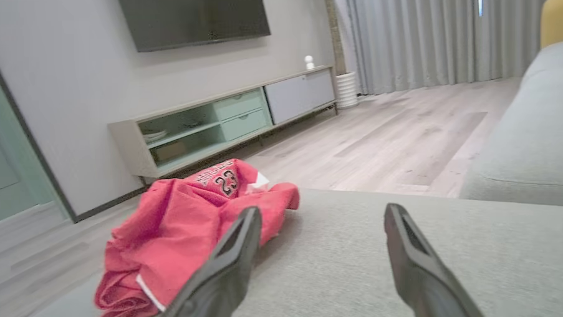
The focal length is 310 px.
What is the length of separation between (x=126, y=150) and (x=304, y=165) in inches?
44.74

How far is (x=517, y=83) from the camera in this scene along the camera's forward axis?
2540mm

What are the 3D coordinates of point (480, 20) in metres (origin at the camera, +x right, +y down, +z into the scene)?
(1.967, -1.372, 2.949)

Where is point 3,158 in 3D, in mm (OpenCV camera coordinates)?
(-2131, 9, 2559)

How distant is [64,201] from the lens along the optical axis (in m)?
1.939

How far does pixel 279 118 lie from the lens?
2580 mm

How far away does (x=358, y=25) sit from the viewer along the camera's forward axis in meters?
3.819

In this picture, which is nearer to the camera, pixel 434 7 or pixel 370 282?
pixel 370 282

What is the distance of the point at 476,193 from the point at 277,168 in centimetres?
151.8

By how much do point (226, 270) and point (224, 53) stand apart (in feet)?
9.114

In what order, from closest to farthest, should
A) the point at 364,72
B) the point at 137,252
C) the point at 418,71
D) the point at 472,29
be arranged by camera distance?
the point at 137,252 → the point at 472,29 → the point at 418,71 → the point at 364,72

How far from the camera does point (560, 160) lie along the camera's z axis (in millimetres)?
450

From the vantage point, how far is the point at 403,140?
74.31 inches

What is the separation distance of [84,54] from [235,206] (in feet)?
6.794

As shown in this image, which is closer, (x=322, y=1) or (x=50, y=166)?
(x=50, y=166)

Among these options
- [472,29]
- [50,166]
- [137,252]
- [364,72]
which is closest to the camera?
[137,252]

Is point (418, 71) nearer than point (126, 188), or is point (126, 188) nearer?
point (126, 188)

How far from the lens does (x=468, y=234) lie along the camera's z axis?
298mm

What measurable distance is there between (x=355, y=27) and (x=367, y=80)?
0.644m

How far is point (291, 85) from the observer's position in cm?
268.4

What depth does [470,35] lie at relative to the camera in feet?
9.996

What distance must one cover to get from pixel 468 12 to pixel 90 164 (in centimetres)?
352.8

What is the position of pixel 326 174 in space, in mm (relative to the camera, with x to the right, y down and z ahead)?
(248, 88, 1679)
